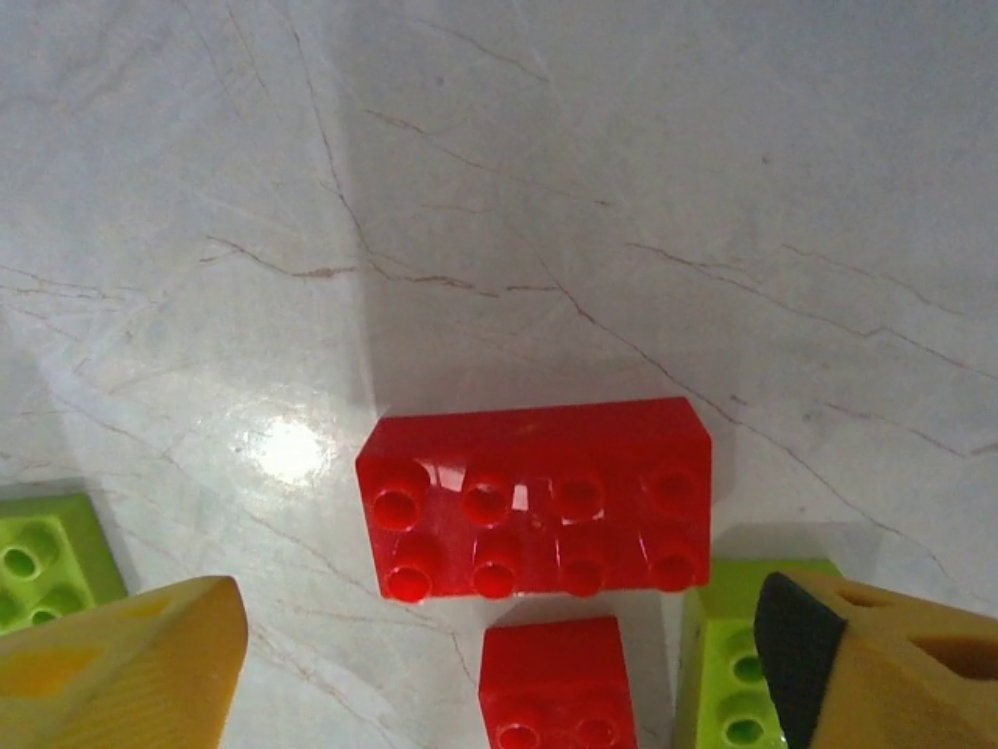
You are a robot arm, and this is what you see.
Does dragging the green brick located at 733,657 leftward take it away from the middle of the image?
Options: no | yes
no
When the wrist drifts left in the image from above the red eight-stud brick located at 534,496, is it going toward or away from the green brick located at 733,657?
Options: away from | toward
away from
